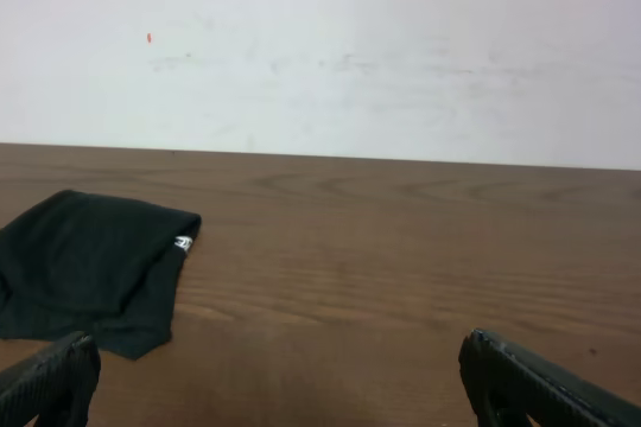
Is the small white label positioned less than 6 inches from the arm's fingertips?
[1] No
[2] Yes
[1]

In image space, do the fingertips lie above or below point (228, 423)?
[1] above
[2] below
[1]

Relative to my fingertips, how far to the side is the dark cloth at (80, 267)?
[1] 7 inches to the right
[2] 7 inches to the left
[2]

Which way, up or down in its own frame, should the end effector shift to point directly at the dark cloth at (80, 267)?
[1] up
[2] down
[2]

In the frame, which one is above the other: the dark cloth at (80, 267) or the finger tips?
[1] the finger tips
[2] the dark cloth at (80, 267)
[2]

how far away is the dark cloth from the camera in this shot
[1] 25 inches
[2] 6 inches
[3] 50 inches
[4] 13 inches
[4]

